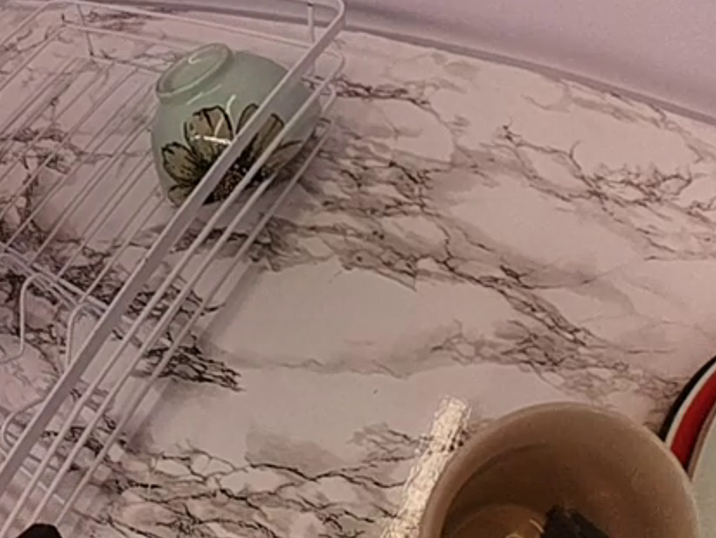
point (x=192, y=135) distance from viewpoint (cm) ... 34
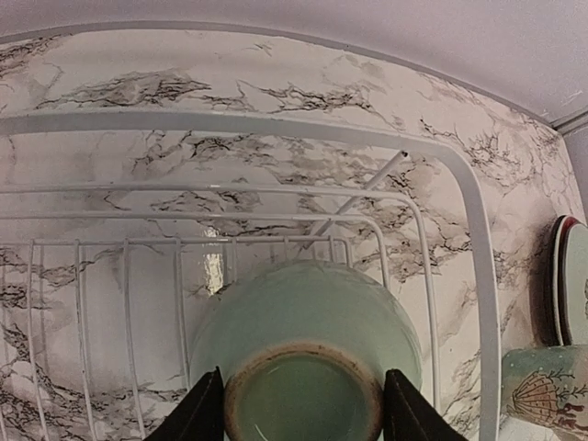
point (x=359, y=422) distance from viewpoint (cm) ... 9
